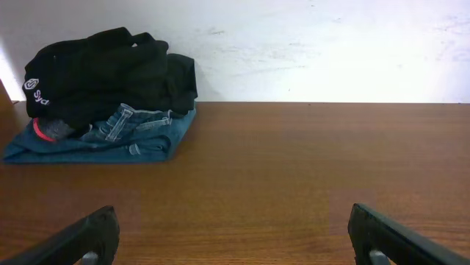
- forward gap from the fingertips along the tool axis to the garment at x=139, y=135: 11.1 in.
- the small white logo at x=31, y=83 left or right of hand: Left.
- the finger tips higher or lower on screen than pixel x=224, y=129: Lower.
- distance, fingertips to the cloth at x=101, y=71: 14.3 in.
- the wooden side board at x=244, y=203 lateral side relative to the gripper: Right.
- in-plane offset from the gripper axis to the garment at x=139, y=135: Left: 6.2 in, then down: 4.1 in.
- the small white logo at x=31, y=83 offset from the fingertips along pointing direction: 11.0 in.
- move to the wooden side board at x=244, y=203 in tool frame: Right: 0.5 in, then down: 6.2 in, then forward: 7.1 in.
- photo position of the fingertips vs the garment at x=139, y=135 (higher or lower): Lower.
